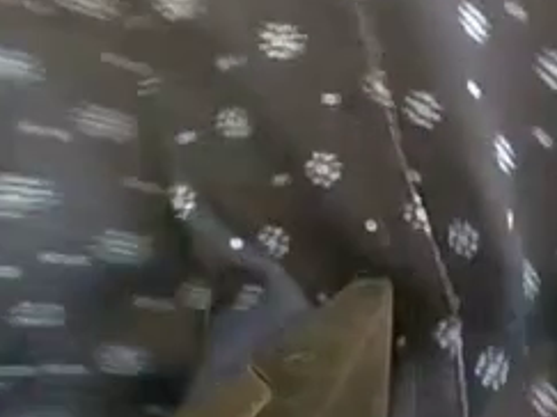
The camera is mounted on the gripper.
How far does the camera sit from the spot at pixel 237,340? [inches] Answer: 4.7
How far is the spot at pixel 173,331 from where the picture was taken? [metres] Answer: 0.120
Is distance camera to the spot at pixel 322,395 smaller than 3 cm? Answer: nope
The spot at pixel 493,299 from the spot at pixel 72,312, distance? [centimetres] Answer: 6.6
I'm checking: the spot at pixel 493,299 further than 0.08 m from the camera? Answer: yep
